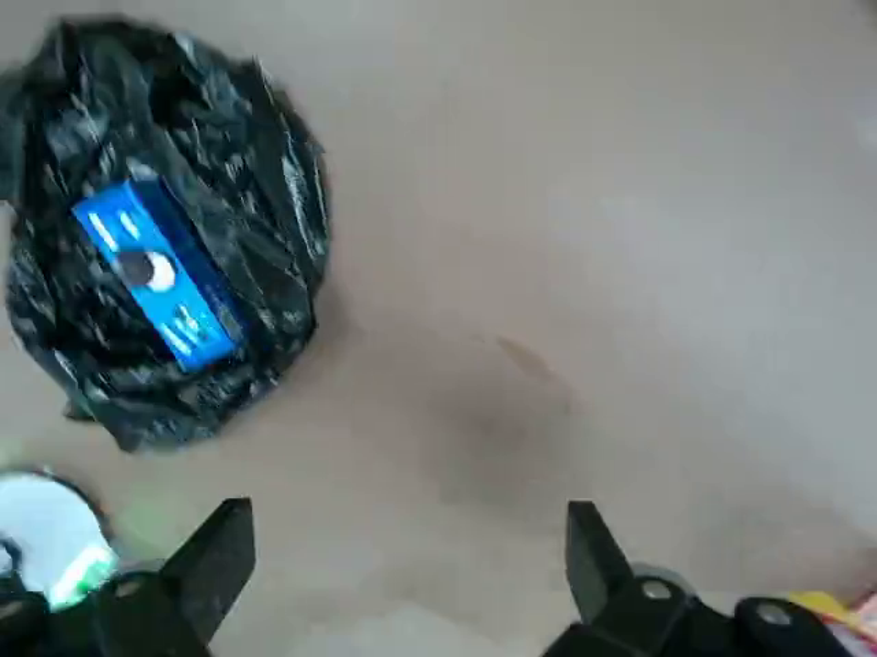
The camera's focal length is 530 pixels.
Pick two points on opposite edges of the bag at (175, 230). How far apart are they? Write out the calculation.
Actual size ~ 30.1 cm
Edges: (12, 239), (328, 222)
Size in the image = sqrt((328 - 12)**2 + (239 - 222)**2) = 316 px
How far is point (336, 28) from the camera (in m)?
0.467
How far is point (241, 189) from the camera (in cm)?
43.3
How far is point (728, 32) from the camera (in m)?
0.480
